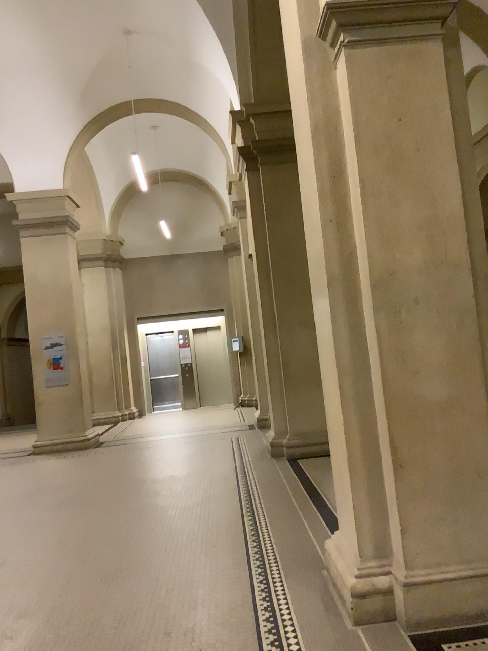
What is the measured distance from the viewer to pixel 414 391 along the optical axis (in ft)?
9.14

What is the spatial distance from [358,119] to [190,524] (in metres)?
3.53

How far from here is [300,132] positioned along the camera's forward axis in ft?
10.6

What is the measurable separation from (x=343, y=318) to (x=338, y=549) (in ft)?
4.55

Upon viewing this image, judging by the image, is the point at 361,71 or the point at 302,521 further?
the point at 302,521

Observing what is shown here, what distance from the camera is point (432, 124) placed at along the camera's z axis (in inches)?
113

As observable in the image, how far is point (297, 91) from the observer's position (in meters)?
3.29

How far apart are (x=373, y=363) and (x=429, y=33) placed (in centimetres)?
180

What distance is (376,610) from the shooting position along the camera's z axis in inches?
110

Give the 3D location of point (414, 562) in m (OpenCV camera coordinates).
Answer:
(0.87, 1.24, 2.75)

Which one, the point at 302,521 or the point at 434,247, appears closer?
the point at 434,247

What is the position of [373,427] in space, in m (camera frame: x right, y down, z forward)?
(0.70, 0.58, 2.91)

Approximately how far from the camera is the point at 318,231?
3.05m

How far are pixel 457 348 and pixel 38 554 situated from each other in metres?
3.52

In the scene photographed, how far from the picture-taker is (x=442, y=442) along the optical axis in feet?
9.10

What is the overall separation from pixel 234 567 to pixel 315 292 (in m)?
1.98

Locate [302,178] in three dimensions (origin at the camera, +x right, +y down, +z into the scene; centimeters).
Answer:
(35, -82, 317)

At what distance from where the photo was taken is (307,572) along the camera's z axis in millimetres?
3484

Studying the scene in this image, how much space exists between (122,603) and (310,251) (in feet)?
7.91

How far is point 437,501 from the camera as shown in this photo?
276cm

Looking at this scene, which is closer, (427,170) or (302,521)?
(427,170)
